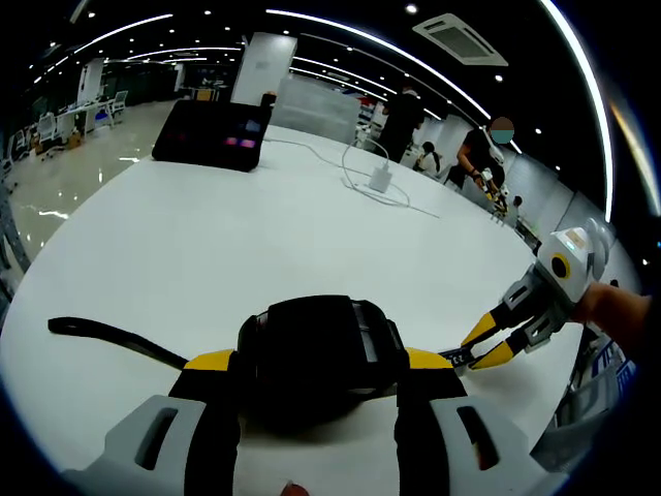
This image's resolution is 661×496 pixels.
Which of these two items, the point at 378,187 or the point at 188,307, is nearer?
the point at 188,307

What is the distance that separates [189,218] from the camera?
0.767 ft

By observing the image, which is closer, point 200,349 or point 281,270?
point 200,349

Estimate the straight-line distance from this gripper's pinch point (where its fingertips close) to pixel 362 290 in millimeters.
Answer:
125

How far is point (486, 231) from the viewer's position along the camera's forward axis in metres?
0.724

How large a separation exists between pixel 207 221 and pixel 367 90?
6.389m

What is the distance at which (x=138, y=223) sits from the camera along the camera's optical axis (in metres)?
0.196

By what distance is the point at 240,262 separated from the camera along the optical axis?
0.210 metres

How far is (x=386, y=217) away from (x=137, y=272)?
1.343ft

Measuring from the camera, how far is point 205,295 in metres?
0.168

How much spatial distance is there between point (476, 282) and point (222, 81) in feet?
18.150

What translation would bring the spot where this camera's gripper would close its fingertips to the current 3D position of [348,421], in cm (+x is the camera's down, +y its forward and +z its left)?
(6.5, 0.8, -1.4)

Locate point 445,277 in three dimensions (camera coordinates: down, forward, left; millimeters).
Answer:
(43, 314, -197)

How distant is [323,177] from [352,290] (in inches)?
12.99

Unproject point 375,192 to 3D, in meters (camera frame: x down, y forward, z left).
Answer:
(-0.141, 0.506, -0.123)

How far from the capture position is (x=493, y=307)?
297 millimetres

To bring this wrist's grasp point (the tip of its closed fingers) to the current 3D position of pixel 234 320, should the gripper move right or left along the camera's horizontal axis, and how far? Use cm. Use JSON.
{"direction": "left", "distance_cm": 7.6}

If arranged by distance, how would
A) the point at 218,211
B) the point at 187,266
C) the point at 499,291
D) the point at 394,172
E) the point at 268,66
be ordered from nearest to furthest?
the point at 187,266 → the point at 218,211 → the point at 499,291 → the point at 394,172 → the point at 268,66

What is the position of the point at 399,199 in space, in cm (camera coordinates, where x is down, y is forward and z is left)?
(-13.3, 53.9, -19.6)

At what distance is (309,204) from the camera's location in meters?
0.353

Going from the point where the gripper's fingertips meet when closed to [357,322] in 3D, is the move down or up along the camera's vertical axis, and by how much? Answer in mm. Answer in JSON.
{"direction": "up", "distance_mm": 29}

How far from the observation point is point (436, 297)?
26.6 cm

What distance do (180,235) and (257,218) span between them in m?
0.105

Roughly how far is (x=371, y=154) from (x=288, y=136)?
44.8 centimetres

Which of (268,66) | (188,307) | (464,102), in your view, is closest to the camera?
(188,307)

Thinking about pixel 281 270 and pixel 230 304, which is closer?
pixel 230 304

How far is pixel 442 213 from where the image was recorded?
0.618m
